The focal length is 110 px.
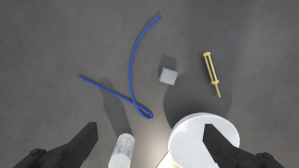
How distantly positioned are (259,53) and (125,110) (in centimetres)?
35.2

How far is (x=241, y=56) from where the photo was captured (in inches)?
10.52

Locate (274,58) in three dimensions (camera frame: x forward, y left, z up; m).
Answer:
(0.267, -0.291, 0.058)

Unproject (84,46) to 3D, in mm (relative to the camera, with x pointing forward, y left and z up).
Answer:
(267, 151, 86)

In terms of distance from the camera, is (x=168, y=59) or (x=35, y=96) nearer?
(x=168, y=59)

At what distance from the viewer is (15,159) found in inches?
14.21

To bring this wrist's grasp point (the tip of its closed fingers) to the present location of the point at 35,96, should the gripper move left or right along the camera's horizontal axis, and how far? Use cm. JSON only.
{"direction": "left", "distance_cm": 30.0}

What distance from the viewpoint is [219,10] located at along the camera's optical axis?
243 millimetres

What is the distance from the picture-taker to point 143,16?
0.25 meters

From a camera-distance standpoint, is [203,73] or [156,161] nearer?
[203,73]

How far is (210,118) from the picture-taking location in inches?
11.57

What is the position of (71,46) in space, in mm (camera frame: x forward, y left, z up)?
(268, 182, 86)

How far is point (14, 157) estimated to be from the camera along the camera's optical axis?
359 mm

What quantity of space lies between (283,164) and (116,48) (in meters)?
0.59

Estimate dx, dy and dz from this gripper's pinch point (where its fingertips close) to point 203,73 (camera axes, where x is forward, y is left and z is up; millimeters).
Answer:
(171, -131, 70)

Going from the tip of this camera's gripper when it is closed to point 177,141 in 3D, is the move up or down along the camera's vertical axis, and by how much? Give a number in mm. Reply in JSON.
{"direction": "down", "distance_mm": 112}

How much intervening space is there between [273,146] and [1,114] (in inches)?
30.56

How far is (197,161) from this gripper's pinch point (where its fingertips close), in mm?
284

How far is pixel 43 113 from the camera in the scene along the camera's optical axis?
1.038 feet

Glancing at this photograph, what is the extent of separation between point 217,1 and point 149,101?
0.27m

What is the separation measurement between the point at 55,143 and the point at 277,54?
63.0 cm

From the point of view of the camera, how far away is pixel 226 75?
0.28 metres

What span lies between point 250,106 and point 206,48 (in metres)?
0.20

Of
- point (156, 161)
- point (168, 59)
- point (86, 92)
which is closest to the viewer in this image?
point (168, 59)

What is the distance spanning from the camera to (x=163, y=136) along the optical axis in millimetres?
329

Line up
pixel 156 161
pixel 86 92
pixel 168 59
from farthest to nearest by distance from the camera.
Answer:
pixel 156 161 → pixel 86 92 → pixel 168 59
